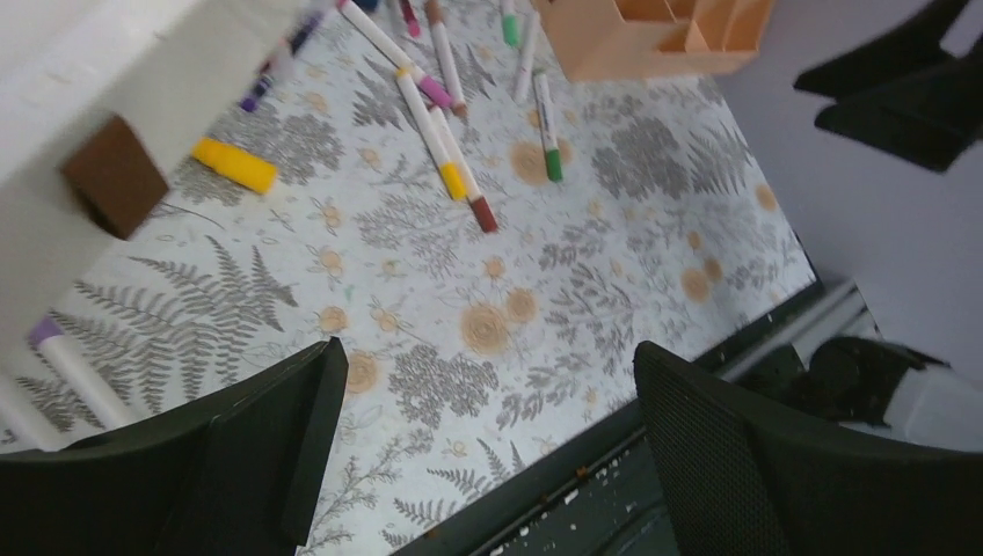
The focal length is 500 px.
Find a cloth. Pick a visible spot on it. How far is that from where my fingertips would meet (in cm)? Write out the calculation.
Where the fingertips would meet: at (486, 346), depth ≈ 14.9 cm
Cloth: at (486, 382), depth ≈ 38.2 cm
Forward = object depth - fingertip depth = 38.2 - 14.9 = 23.3 cm
Right of the fingertips ≈ -0.4 cm
Down from the fingertips ≈ 5.7 cm
Distance = √(forward² + right² + down²) = √(23.3² + (-0.4)² + 5.7²) = 24.0 cm
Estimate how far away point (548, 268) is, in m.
0.443
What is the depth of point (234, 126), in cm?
34.9
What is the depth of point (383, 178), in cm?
39.2
